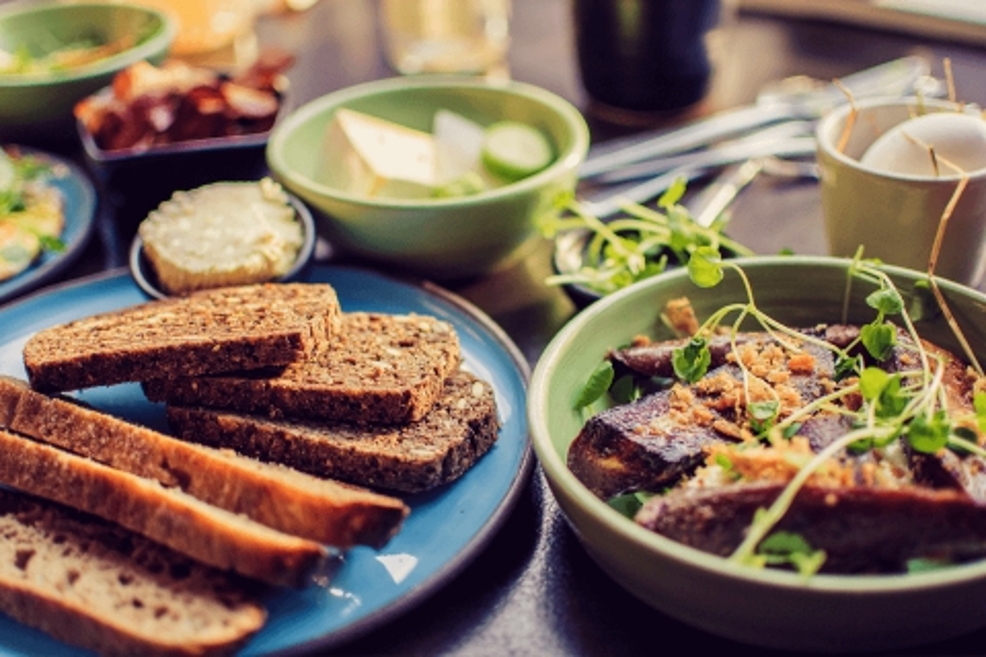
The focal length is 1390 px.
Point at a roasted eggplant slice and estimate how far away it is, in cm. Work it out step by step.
Position in the image: (689, 415)
Opposite edges: (572, 471), (828, 352)
Span in the image = sqrt((828 - 572)^2 + (471 - 352)^2) = 282 px
Real span: about 8.5 cm
Depth = focal length * real span / span in the image = 1390 * 8.5 / 282 = 41.9 cm
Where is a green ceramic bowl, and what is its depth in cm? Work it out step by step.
Position in the image: (432, 220)
Opposite edges: (276, 175), (576, 171)
Span in the image = sqrt((576 - 276)^2 + (175 - 171)^2) = 300 px
Real span: about 11.5 cm
Depth = focal length * real span / span in the image = 1390 * 11.5 / 300 = 53.3 cm
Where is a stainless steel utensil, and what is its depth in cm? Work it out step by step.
Position in the image: (765, 113)
Opposite edges: (580, 171), (925, 68)
Span in the image = sqrt((925 - 580)^2 + (171 - 68)^2) = 360 px
Real span: about 16.4 cm
Depth = focal length * real span / span in the image = 1390 * 16.4 / 360 = 63.3 cm
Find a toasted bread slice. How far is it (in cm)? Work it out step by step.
Position in the image: (362, 442)
Opposite edges: (185, 438), (494, 438)
Span in the image = 494 - 185 = 309 px
Real span: about 9.8 cm
Depth = focal length * real span / span in the image = 1390 * 9.8 / 309 = 44.1 cm
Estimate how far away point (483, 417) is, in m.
0.444
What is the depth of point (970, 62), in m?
0.688
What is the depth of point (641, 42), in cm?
63.1
